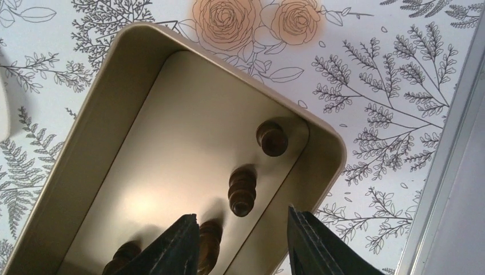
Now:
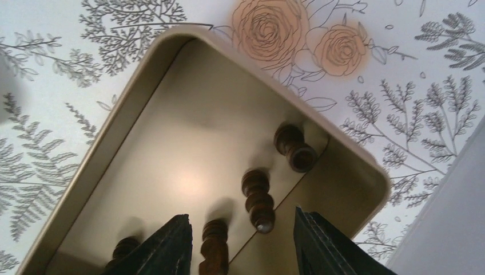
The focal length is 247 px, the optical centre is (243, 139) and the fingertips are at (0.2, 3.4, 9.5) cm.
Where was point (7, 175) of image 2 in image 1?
[23, 180]
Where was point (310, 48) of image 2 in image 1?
[266, 24]
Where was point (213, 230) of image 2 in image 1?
[206, 231]
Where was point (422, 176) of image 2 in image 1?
[417, 133]
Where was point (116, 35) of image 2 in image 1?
[101, 43]
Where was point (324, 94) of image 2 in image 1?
[289, 64]
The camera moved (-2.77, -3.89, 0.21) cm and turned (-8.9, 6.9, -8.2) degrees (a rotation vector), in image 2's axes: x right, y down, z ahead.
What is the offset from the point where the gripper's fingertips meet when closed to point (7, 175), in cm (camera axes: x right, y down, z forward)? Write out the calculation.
Match in image 1: (23, 180)
Lens distortion: small
Corrected for the turn = (23, 180) rotated by (8.9, -6.9, 8.2) degrees = (-37, 106)
Disparity in y = 106 - 175 = -69 px
Pixels from centre = 106 - 139 = -33 px
Depth = (focal length * move down - pixels from centre * move ahead) / disparity = (247 * (-3.89) - (-33) * 0.21) / (-69) = (-960.83 - (-6.93)) / (-69) = -953.9 / (-69) = 13.8 cm
Right of the camera ~ -13.4 cm
Down from the camera ~ 2.0 cm
Offset = (right, down, depth) - fingertips = (-13.4, 2.0, 13.8) - (0.2, 3.4, 9.5) = (-13.6, -1.4, 4.3) cm
Between the fingers? no
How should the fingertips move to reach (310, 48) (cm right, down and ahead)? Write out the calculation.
Match in image 1: (266, 24)
Lens distortion: small
Corrected for the turn = (266, 24) rotated by (8.9, -6.9, 8.2) degrees = (257, -23)
Disparity in y = -23 - 48 = -71 px
Pixels from centre = -23 - 139 = -162 px
Depth = (focal length * move down - pixels from centre * move ahead) / disparity = (247 * (-3.89) - (-162) * 0.21) / (-71) = (-960.83 - (-34.02)) / (-71) = -926.81 / (-71) = 13.1 cm
Right of the camera = (x - centre x) * depth / focal length = (310 - 243) * 13.1 / 247 = 3.6 cm
Down from the camera = (y - centre y) * depth / focal length = (48 - 139) * 13.1 / 247 = -4.8 cm
Offset = (right, down, depth) - fingertips = (3.6, -4.8, 13.1) - (0.2, 3.4, 9.5) = (3.4, -8.2, 3.6) cm
Between the fingers? no
